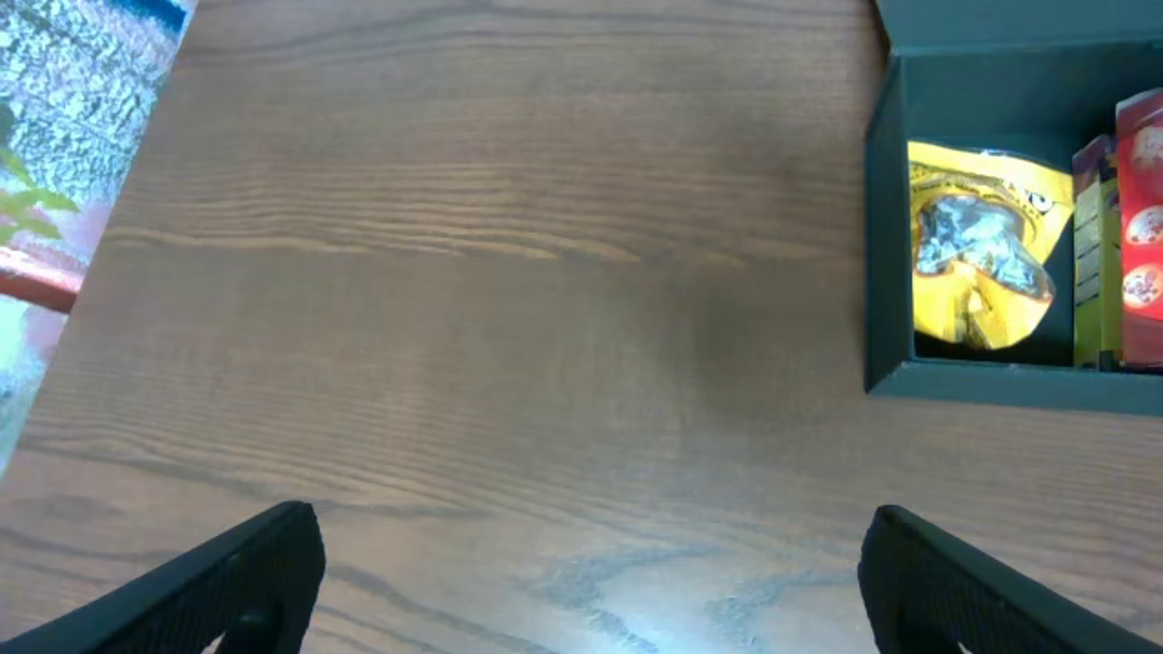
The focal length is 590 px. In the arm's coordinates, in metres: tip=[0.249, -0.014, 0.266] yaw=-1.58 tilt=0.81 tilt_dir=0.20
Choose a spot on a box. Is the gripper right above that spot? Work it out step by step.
Box: pixel (1014, 71)
Going straight down, the gripper lands at: (680, 533)
Offset right in the picture ≈ 0.201 m
Offset up in the picture ≈ 0.246 m
Picture right, in the arm's axes = (cos(yaw), sin(yaw)) = (cos(-1.58), sin(-1.58)) = (-0.009, -1.000)
Picture up, in the arm's axes = (-sin(yaw), cos(yaw)) = (1.000, -0.009)
Move = offset right × picture right + offset up × picture up = 0.201 × (-0.009, -1.000) + 0.246 × (1.000, -0.009) = (0.244, -0.203) m
New position = tip + move = (0.249, -0.014) + (0.244, -0.203) = (0.493, -0.217) m
Length of the move = √(0.244² + (-0.203)²) = 0.317 m
Lined up (within 0.02 m)? 0.317 ≥ 0.02, so no
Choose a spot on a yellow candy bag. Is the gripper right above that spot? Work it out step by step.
Yellow candy bag: pixel (991, 209)
Going straight down, the gripper lands at: (680, 533)
Offset right in the picture ≈ 0.177 m
Offset up in the picture ≈ 0.166 m
Picture right, in the arm's axes = (cos(yaw), sin(yaw)) = (cos(-1.58), sin(-1.58)) = (-0.009, -1.000)
Picture up, in the arm's axes = (-sin(yaw), cos(yaw)) = (1.000, -0.009)
Move = offset right × picture right + offset up × picture up = 0.177 × (-0.009, -1.000) + 0.166 × (1.000, -0.009) = (0.164, -0.178) m
New position = tip + move = (0.249, -0.014) + (0.164, -0.178) = (0.413, -0.192) m
Length of the move = √(0.164² + (-0.178)²) = 0.242 m
Lined up (within 0.02 m)? 0.242 ≥ 0.02, so no
